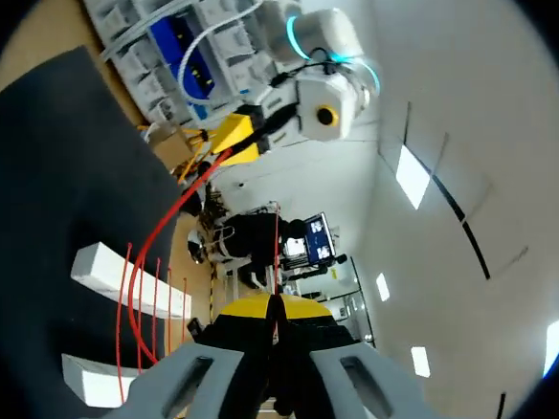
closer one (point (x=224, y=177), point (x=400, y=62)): point (x=400, y=62)
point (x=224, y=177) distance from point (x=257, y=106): 2.76 meters
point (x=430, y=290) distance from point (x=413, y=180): 1.50 meters
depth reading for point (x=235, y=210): 3.43 meters
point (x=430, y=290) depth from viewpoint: 1.99 meters
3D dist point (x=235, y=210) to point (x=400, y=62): 3.25 meters
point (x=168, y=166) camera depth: 1.37 meters
